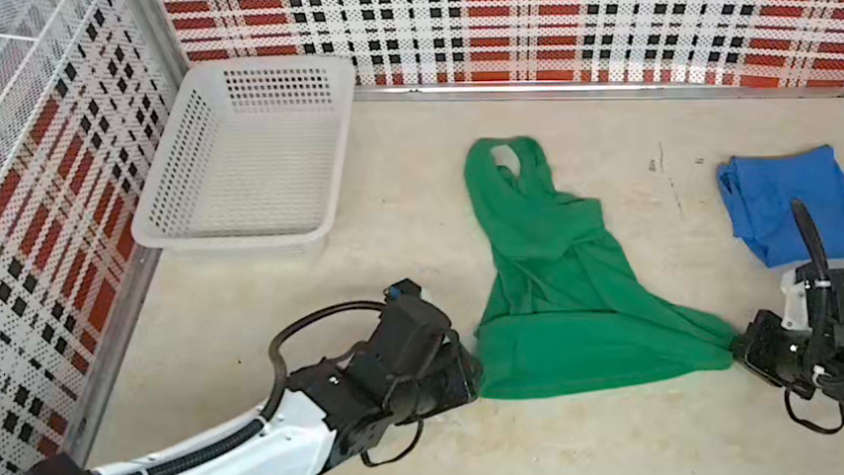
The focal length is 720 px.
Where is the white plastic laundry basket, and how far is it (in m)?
(250, 154), 1.152 m
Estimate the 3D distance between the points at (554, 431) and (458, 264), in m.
0.264
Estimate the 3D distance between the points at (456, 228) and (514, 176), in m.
0.124
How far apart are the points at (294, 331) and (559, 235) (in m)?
0.387
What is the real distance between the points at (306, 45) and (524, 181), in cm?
44.5
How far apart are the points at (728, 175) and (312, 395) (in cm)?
70.6
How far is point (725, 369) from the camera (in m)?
0.918
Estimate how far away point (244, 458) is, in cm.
52.1
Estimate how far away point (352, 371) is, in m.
0.672
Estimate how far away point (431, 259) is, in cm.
102.8
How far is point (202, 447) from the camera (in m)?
0.501
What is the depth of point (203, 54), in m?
1.215
